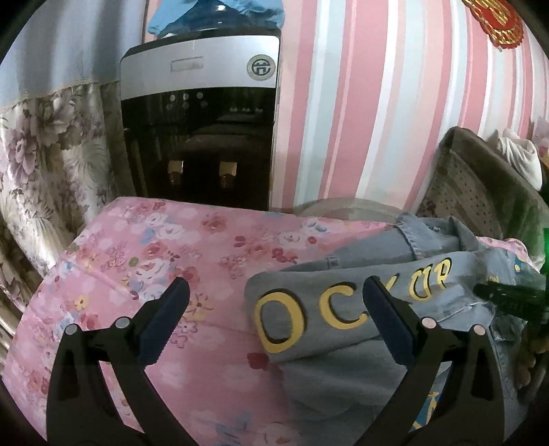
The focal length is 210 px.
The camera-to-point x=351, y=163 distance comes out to 71.7 centimeters.
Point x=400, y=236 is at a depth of 24.5 centimeters.
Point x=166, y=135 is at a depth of 39.0 centimeters.
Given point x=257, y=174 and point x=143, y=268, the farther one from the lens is point x=257, y=174.
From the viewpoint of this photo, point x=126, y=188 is 54.3 centimeters away.
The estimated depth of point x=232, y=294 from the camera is 19.3 centimeters.
